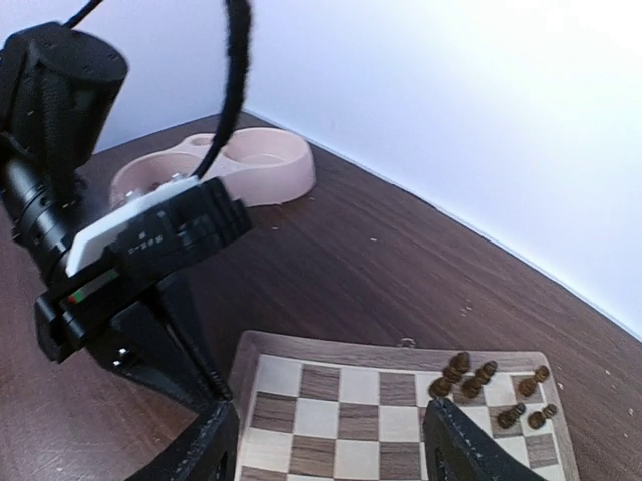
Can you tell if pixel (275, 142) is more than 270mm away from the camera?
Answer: yes
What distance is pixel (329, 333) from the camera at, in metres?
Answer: About 0.31m from the camera.
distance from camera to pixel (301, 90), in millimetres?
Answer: It's 629mm away.
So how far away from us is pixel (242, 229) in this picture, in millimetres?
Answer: Its depth is about 122mm.
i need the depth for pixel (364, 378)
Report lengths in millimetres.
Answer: The camera is 250mm from pixel (364, 378).
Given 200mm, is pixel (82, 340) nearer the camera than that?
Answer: yes
